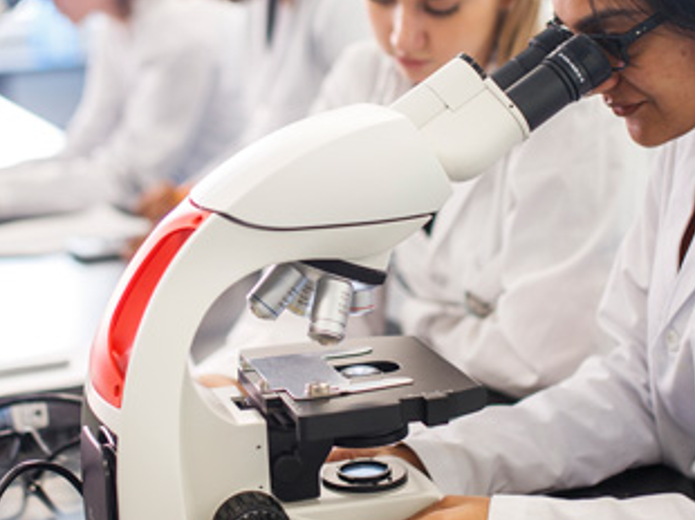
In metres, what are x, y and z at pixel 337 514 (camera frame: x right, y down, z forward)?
(-0.01, 0.21, 1.11)

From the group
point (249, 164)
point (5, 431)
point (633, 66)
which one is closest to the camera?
point (249, 164)

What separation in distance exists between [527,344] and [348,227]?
28.4 inches

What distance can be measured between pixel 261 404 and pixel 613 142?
800mm

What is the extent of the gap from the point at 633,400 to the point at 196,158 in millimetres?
1987

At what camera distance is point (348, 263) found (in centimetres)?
104

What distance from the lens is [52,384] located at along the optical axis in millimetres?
1631

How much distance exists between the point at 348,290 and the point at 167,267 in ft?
0.46

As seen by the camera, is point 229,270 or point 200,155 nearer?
point 229,270

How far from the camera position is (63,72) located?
5.76 metres

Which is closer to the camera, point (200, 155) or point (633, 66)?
point (633, 66)

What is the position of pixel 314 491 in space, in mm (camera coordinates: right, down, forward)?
(-26, 189, 1110)

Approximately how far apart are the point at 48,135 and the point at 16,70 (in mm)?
1897

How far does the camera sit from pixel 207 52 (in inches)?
123

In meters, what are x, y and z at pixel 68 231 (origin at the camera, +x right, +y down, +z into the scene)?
(-0.53, -0.05, 2.64)

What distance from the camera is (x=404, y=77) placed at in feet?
6.73

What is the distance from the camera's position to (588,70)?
1.10 m

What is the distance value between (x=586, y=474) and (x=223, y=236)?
509 millimetres

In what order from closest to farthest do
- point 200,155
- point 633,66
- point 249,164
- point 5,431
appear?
1. point 249,164
2. point 633,66
3. point 5,431
4. point 200,155

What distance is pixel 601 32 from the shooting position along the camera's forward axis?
118cm

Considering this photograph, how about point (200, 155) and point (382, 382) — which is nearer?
point (382, 382)

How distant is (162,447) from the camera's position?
3.36 feet

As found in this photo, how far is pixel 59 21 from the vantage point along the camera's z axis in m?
5.92
